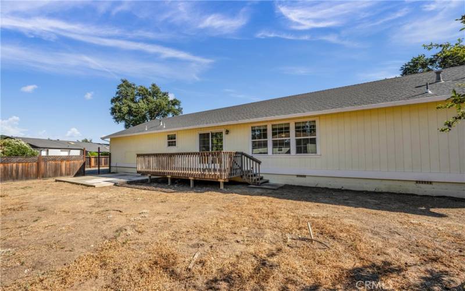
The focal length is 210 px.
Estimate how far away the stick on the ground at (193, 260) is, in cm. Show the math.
Endpoints: (198, 251), (188, 269)
True size ≈ 26.7 cm
Apparent size = sqrt((198 - 188)^2 + (269 - 251)^2) = 21 px
Depth = focal length * true size / apparent size = 210 * 26.7 / 21 = 267.0 cm
